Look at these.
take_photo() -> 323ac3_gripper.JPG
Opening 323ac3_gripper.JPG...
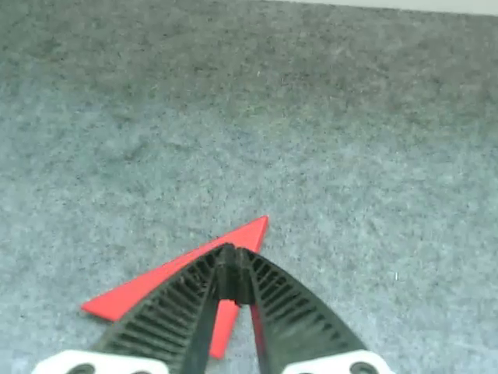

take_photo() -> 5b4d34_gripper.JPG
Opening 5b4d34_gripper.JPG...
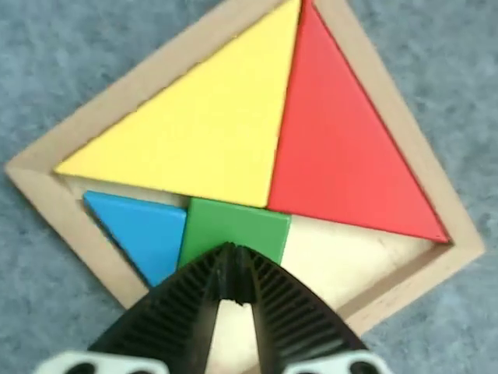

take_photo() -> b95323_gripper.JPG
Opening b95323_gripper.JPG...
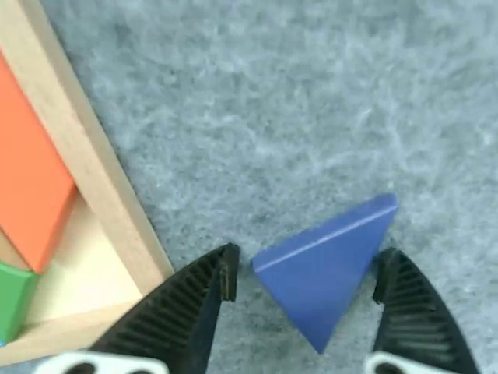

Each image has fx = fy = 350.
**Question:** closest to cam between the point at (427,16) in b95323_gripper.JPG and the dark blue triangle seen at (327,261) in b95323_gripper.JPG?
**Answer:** The point at (427,16) in b95323_gripper.JPG.

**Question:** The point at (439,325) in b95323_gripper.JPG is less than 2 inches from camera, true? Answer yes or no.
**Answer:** No.

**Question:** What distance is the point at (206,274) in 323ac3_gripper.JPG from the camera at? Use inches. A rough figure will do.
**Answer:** 4 inches.

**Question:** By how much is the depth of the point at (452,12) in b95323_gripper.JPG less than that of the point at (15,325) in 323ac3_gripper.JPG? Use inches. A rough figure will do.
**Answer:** 3 inches.

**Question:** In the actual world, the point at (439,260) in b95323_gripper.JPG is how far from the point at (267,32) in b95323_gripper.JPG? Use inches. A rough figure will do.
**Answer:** 4 inches.

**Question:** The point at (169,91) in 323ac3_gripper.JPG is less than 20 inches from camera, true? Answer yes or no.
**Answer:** Yes.

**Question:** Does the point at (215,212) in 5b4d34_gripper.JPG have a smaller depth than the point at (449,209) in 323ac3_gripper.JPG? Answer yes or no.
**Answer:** Yes.

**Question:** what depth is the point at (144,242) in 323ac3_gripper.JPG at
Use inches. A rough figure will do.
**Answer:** 7 inches.

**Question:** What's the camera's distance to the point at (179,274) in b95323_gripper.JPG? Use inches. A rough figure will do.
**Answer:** 4 inches.

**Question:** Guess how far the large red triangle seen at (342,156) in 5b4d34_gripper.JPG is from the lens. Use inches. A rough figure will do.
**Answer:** 5 inches.

